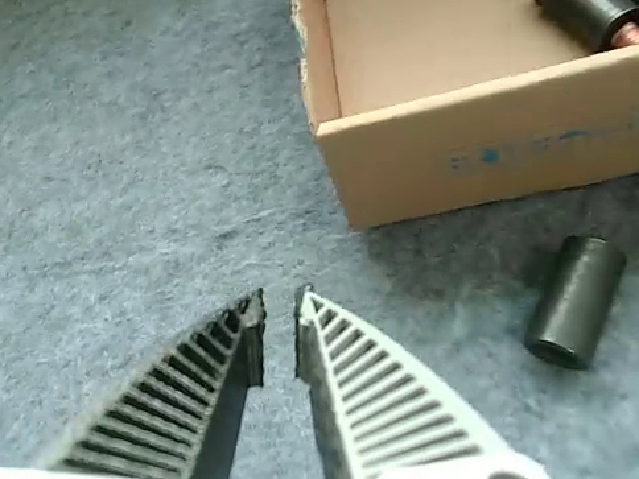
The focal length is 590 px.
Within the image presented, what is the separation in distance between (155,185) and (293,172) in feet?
0.203

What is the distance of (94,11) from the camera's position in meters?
0.322

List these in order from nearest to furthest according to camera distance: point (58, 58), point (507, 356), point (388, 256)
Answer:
point (507, 356)
point (388, 256)
point (58, 58)

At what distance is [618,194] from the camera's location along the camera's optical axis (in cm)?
19.2

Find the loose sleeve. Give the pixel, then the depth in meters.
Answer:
[576,300], 0.166 meters

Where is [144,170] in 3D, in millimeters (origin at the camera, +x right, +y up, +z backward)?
(-76, 30, -255)

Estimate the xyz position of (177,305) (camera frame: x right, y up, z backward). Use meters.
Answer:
(-0.052, -0.024, -0.218)

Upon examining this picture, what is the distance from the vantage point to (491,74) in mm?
223

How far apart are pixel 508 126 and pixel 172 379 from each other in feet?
0.365

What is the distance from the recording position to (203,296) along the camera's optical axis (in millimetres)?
217

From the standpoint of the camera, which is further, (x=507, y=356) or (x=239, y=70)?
(x=239, y=70)

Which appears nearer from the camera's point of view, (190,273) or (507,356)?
(507,356)

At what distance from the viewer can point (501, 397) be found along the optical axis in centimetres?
17.4

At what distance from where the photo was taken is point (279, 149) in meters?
0.239

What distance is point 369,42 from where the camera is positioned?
24.8 cm

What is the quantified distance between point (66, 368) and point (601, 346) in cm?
18.0

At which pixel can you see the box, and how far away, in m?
[498, 149], 0.170 m

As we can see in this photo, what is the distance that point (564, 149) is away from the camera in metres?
0.173

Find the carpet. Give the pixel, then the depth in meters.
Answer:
[77, 161], 0.269 meters

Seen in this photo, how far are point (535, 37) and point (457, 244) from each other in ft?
0.295
